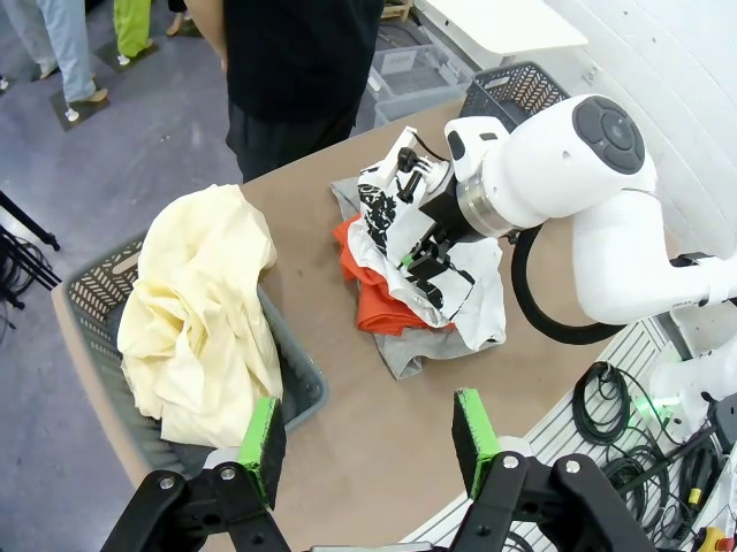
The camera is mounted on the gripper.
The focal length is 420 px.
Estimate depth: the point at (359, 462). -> 53.1 centimetres
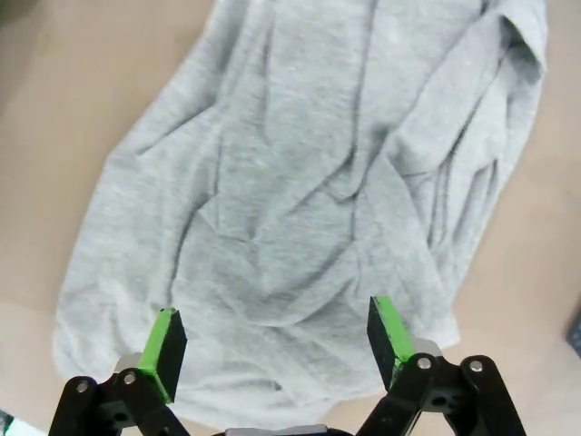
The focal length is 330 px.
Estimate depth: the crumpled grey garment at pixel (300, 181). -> 14.5 centimetres
